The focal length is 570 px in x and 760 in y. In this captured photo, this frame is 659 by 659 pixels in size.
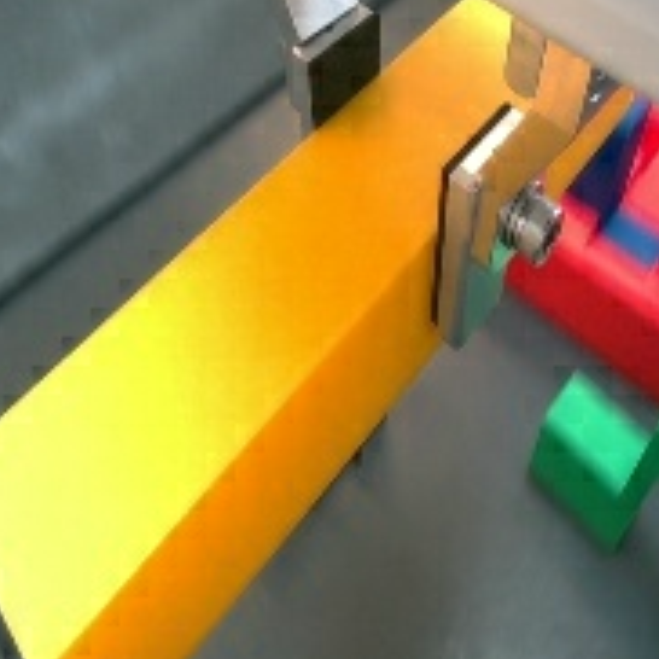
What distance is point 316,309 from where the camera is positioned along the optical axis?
5.09 inches

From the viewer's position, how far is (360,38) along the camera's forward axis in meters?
0.16

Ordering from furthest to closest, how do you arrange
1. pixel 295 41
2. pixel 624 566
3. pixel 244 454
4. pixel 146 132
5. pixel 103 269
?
pixel 146 132 → pixel 103 269 → pixel 624 566 → pixel 295 41 → pixel 244 454

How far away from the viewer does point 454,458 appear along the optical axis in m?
0.35

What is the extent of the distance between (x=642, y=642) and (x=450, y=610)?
0.10 meters

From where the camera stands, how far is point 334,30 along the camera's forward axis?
6.08 inches

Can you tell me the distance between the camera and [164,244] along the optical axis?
46.6 centimetres

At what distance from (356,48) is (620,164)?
0.25m

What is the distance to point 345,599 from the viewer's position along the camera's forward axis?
315mm

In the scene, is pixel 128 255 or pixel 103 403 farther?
pixel 128 255

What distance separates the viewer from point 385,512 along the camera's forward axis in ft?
1.11

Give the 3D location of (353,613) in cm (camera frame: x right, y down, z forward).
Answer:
(1.3, 12.0, 31.1)

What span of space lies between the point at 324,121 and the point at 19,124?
387 mm

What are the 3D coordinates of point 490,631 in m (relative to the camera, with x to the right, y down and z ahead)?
(0.088, 0.125, 0.298)

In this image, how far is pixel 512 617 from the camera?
0.986 ft

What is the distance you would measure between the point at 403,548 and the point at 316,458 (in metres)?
0.21

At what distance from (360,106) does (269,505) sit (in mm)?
88

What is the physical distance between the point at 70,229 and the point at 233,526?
0.41 m

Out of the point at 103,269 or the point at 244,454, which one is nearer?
the point at 244,454

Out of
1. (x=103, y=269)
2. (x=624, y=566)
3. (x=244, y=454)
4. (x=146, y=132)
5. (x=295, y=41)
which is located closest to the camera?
(x=244, y=454)

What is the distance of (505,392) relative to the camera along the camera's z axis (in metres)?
0.37

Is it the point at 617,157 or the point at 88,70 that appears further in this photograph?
the point at 88,70

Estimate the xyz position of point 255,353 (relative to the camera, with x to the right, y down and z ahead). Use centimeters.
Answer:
(-1.6, 0.4, 12.5)
